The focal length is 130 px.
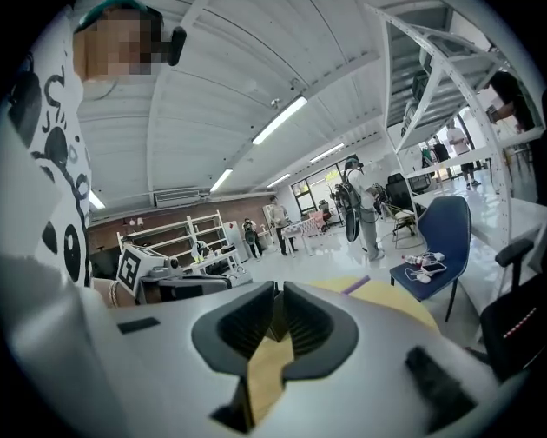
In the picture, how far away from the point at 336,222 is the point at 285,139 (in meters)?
3.778

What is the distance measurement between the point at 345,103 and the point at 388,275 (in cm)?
342.2

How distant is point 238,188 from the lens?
16.072ft

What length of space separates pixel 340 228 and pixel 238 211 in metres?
3.997

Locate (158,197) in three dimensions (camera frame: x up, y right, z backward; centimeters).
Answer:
(58.2, -320.5, -296.1)

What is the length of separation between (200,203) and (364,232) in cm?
486.3

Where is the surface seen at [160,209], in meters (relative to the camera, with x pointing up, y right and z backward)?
(0.284, -3.657, -3.482)

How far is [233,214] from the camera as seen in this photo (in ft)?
16.605

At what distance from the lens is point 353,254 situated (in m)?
2.211

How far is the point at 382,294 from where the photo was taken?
0.299m

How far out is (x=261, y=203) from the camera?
5.874 metres

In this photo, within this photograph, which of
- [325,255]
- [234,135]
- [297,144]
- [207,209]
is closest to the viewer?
[234,135]

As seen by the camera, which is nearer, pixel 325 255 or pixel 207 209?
pixel 325 255

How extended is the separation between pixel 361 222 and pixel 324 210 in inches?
129.87

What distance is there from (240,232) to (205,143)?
325.9cm

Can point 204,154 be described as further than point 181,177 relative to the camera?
No

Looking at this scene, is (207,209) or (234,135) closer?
(234,135)

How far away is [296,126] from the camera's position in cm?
271.2

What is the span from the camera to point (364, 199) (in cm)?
161.5

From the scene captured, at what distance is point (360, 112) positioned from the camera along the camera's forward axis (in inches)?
97.78

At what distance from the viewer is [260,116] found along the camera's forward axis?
210.1 cm

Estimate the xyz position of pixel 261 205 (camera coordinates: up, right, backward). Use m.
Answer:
(0.606, -0.529, -5.863)

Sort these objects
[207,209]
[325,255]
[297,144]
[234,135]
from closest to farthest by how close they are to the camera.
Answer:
[234,135], [325,255], [297,144], [207,209]
